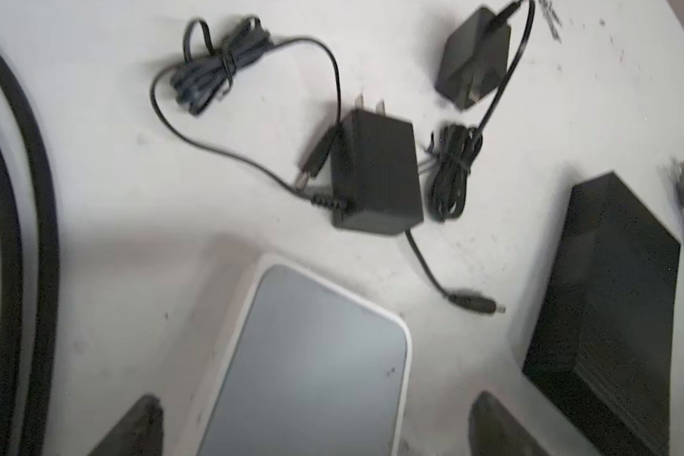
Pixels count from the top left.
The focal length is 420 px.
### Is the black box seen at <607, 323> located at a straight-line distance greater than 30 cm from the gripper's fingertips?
No.

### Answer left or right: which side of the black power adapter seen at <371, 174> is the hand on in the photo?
left

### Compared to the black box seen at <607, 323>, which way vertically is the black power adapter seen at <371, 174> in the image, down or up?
up

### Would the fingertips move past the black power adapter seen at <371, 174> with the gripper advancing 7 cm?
No.

